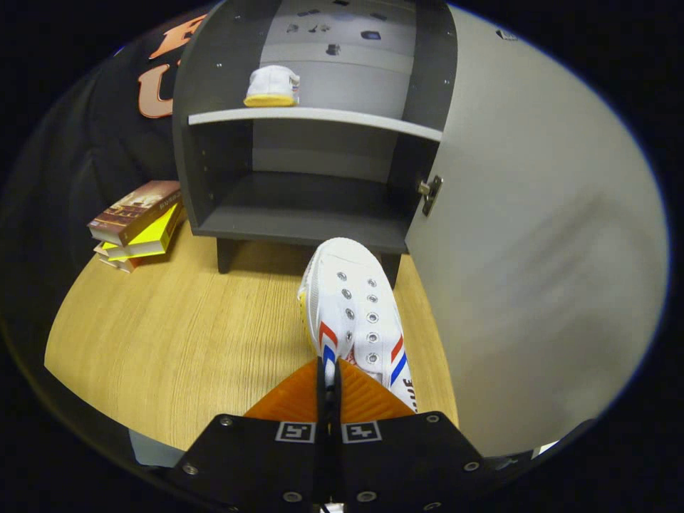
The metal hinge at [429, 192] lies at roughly 27.1 centimeters from the camera.
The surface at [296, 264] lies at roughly 42.3 centimeters from the camera.
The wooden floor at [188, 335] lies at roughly 27.7 centimeters from the camera.
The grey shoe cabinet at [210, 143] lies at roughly 27.8 centimeters from the camera.
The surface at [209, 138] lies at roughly 27.0 centimeters from the camera.
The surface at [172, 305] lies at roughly 31.3 centimeters from the camera.
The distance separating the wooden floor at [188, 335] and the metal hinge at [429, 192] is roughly 41.0 centimeters.
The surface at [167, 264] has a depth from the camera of 38.7 centimeters.
